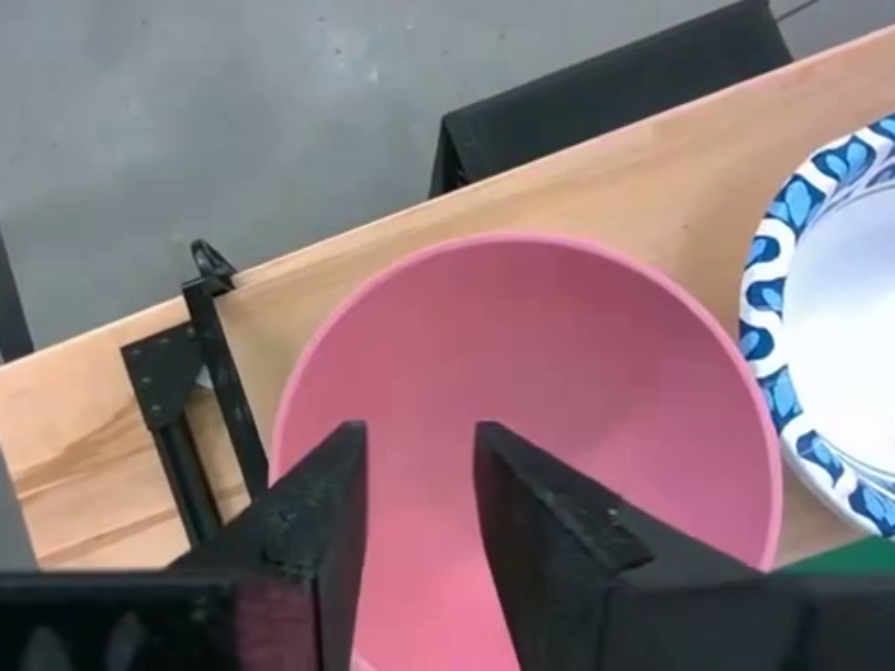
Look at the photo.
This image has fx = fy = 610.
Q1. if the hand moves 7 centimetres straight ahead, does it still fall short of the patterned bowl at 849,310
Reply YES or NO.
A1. YES

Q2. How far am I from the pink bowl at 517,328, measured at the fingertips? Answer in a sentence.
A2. The gap between the jaw tips and the pink bowl at 517,328 is about 12.8 centimetres.

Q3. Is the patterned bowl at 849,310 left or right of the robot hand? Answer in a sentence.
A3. Relative to my fingers, the patterned bowl at 849,310 is on my right.

